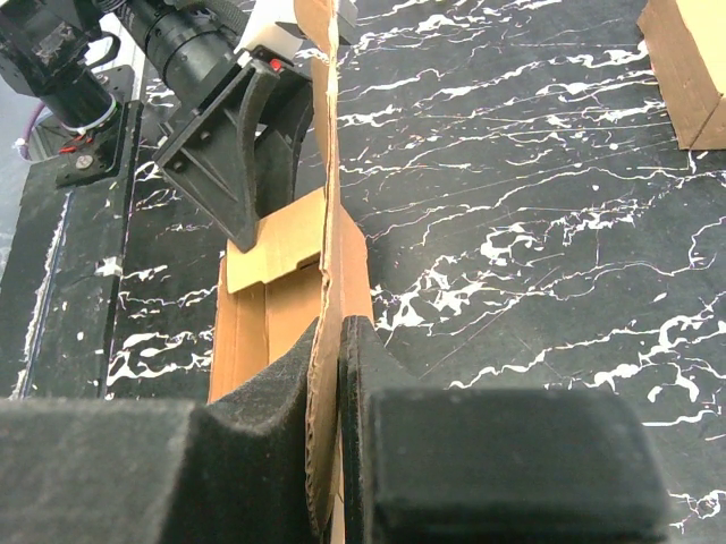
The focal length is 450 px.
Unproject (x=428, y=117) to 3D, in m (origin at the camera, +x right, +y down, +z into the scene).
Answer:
(0.062, -0.154, 0.430)

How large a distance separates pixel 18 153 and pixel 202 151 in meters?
0.392

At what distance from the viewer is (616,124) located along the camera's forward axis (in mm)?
385

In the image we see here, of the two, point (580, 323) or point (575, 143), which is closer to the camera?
point (580, 323)

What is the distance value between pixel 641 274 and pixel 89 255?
1.547ft

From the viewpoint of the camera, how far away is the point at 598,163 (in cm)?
36.7

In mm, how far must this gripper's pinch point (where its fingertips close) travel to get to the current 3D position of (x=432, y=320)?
184

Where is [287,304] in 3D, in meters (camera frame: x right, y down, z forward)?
(-0.056, 0.021, 0.330)

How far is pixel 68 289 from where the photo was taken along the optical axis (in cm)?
40.5

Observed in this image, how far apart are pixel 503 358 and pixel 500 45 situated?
34.5cm

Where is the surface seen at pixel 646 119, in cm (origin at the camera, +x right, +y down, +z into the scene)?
(24.4, -13.5, 38.2)

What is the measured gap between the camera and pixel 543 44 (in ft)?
1.491

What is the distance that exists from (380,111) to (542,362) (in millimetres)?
288

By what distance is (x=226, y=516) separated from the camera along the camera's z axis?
0.048 m

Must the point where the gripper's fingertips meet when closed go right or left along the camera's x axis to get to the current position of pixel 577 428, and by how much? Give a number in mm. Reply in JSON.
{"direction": "right", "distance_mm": 24}

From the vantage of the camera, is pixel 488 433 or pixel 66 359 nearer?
pixel 488 433

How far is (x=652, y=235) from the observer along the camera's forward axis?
32.6cm

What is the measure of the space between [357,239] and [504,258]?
0.368ft

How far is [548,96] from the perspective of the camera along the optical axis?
0.416m

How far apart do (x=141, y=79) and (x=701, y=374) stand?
0.647 m

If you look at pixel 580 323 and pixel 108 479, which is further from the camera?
pixel 580 323

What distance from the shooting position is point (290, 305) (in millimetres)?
328

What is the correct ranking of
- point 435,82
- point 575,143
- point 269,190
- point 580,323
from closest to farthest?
point 580,323 → point 269,190 → point 575,143 → point 435,82

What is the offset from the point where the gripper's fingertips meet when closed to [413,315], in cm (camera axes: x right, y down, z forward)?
(4.5, 1.2, 17.9)

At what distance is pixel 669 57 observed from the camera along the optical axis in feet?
1.260

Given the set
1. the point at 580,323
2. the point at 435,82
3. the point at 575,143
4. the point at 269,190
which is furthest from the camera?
the point at 435,82

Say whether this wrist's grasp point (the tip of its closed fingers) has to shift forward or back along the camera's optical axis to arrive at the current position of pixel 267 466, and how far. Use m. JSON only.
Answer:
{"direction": "back", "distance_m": 0.096}
